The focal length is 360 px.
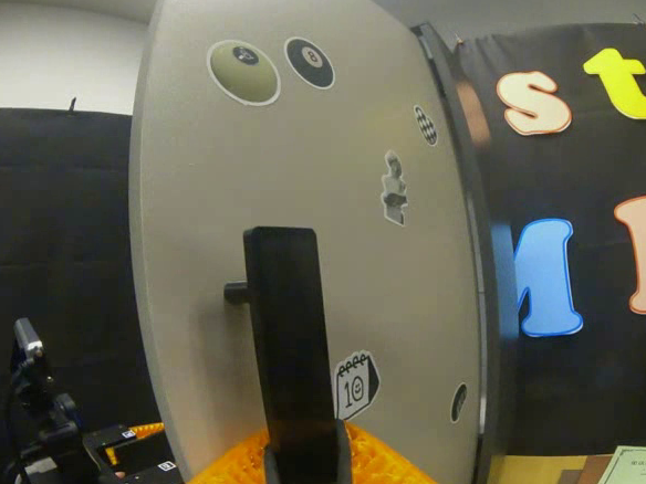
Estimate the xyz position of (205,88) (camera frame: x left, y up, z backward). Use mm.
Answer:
(51, 78, -137)

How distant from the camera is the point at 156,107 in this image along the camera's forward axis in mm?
118

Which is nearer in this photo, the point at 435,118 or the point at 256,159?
the point at 256,159

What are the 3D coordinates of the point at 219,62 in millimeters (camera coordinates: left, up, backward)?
(49, 100, -147)

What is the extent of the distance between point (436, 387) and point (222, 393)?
0.680ft

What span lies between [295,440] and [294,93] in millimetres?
190

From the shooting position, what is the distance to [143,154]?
111mm

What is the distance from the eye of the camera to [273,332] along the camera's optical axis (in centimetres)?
10.2

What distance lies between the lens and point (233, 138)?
0.15 meters

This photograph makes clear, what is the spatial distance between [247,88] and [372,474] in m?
0.19

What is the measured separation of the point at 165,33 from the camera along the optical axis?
12.4 cm

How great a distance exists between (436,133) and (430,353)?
256mm

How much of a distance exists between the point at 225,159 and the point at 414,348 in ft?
0.62

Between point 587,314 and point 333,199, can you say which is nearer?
point 333,199

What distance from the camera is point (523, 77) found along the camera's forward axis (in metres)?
0.84

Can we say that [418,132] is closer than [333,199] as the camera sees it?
No

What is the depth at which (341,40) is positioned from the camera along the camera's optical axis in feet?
0.81

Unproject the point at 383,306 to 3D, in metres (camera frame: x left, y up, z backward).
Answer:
(-0.037, -0.044, -0.211)

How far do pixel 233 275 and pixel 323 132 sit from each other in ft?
0.37

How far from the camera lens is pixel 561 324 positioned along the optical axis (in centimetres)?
70.0

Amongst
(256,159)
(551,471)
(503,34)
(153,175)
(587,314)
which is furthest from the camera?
(503,34)

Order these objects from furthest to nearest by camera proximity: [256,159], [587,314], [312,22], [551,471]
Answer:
[587,314] → [551,471] → [312,22] → [256,159]

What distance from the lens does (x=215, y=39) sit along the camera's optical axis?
147mm
